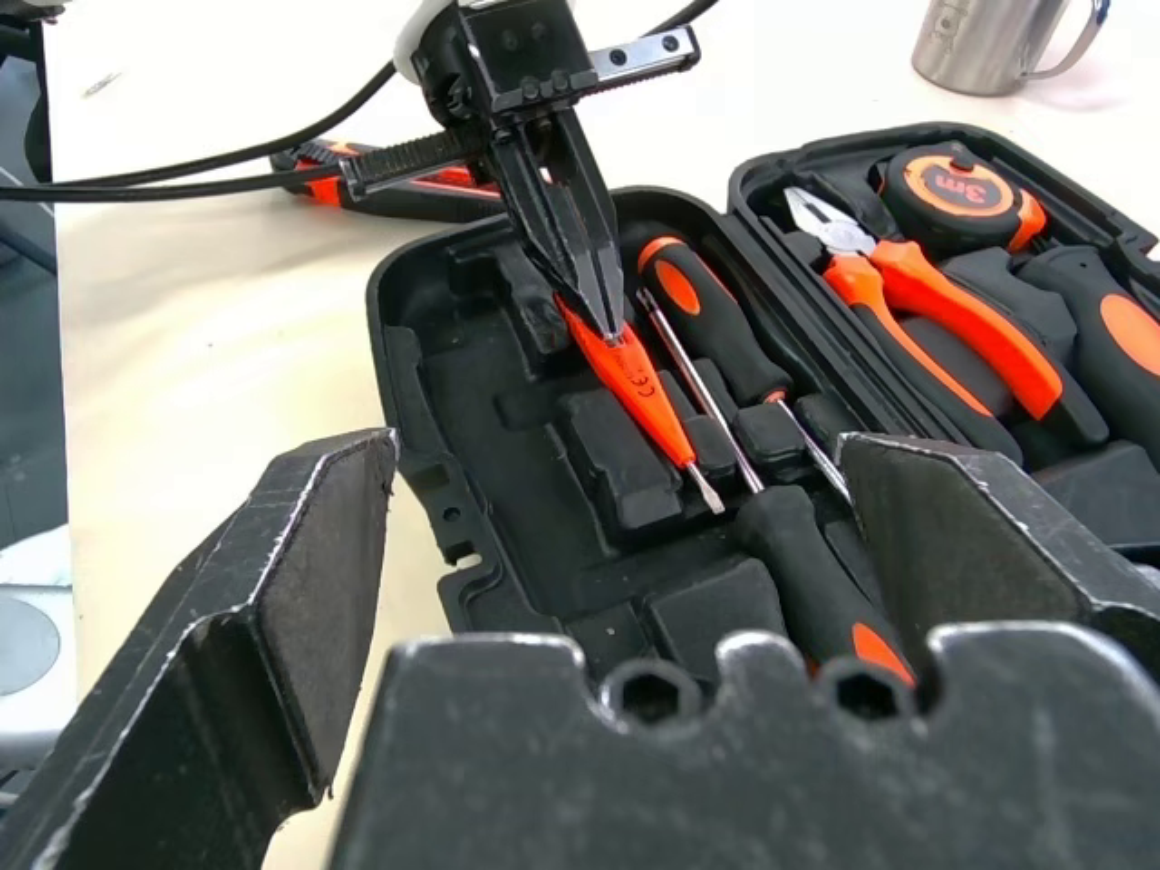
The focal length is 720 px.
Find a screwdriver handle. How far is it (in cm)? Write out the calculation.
Position in the image: (831, 620)
Edge pixels: (786, 620), (851, 579)
Size in the image = sqrt((851 - 786)**2 + (620 - 579)**2) = 77 px
Actual size ~ 2.0 cm
Depth = focal length * actual size / size in the image = 720 * 2.0 / 77 = 18.7 cm
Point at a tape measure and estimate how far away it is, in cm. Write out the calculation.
Position in the image: (948, 200)
Edge pixels: (893, 162), (1016, 251)
Size in the image = sqrt((1016 - 893)**2 + (251 - 162)**2) = 152 px
Actual size ~ 6.2 cm
Depth = focal length * actual size / size in the image = 720 * 6.2 / 152 = 29.4 cm
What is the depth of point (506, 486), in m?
0.23
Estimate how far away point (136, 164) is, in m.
0.35
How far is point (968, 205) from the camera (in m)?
0.29
